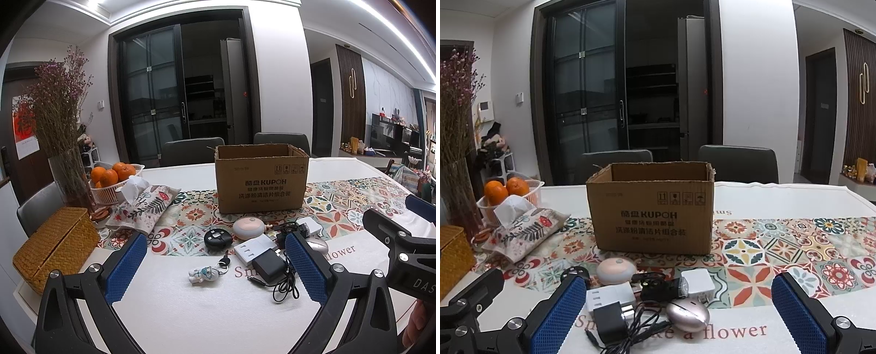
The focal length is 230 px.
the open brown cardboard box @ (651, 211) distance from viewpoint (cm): 38.9
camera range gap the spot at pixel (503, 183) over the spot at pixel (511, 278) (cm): 136.1
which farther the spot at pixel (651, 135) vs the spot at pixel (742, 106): spot at pixel (651, 135)
